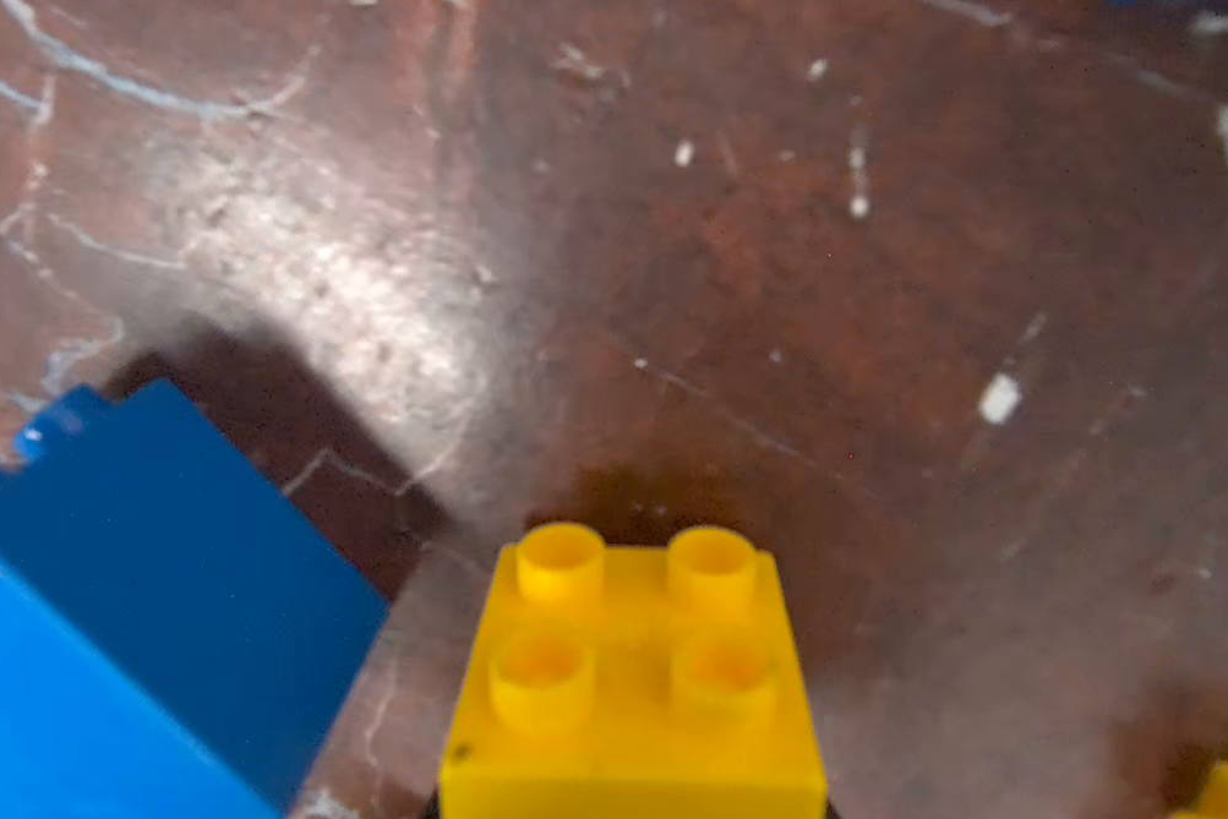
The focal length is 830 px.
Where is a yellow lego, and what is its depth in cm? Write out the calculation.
Location: (636, 779)
Edges: (440, 795), (825, 795)
Apparent size = 825 - 440 = 385 px
True size ≈ 3.2 cm
Distance = focal length * true size / apparent size = 830 * 3.2 / 385 = 6.9 cm
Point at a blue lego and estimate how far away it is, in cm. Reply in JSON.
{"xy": [71, 687], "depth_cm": 7.3}
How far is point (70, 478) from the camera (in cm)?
8.0
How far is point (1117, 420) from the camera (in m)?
0.09
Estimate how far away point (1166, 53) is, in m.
0.08
